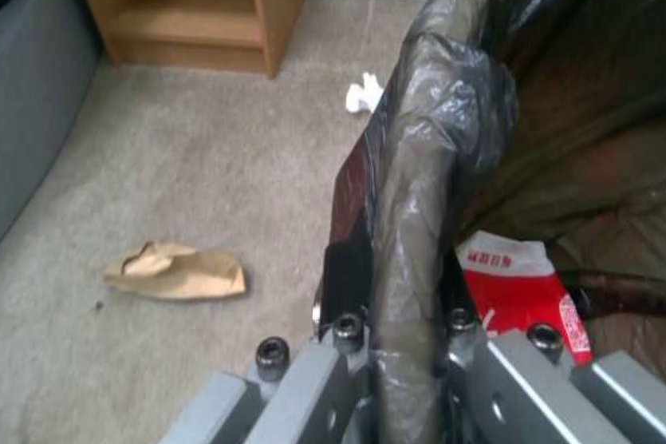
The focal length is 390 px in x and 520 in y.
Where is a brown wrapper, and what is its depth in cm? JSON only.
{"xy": [175, 271], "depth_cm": 59.9}
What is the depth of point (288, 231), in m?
0.68
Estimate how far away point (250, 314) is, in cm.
60.5
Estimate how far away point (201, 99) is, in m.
0.87
